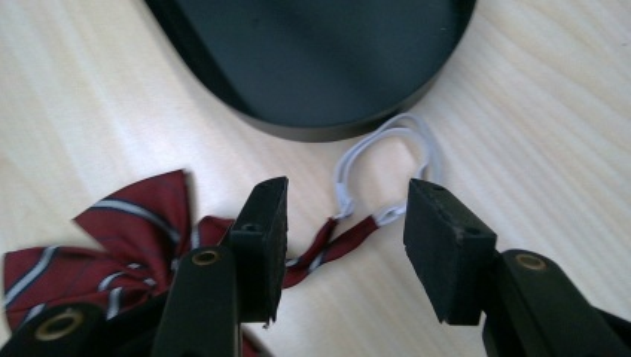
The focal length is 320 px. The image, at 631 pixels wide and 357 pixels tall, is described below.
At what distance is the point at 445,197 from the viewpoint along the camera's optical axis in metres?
0.087

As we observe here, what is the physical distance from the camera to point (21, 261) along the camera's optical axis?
171mm

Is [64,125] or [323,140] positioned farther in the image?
[64,125]

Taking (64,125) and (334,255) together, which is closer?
(334,255)

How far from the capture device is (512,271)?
62 mm

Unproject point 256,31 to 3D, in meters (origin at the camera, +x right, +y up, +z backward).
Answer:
(-0.033, 0.084, -0.184)

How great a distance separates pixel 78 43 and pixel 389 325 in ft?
0.793

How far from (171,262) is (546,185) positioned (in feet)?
0.630

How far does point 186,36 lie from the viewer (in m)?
0.189

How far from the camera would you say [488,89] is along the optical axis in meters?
0.169

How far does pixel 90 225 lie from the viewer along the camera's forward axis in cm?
16.3

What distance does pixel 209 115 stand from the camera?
0.182 meters

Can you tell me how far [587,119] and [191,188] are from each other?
0.209 m

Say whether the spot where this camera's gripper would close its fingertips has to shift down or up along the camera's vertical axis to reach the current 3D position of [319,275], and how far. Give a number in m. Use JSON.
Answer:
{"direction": "down", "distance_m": 0.043}

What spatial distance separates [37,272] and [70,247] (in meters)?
0.023

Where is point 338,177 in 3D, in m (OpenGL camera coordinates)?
(0.012, 0.000, -0.170)

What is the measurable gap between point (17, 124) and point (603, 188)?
32.6 centimetres

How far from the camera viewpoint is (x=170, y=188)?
171 millimetres

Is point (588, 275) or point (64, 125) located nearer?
point (588, 275)

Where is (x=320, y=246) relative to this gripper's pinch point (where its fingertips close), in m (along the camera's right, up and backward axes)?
(-0.006, -0.027, -0.049)

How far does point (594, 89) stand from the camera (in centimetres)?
16.4

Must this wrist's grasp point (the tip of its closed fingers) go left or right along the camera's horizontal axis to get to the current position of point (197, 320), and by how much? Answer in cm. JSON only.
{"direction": "left", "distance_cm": 2.8}

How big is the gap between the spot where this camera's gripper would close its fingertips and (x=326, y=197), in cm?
5.7

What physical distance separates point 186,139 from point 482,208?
0.162 metres

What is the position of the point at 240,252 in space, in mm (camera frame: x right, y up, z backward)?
(-16, -16, -71)
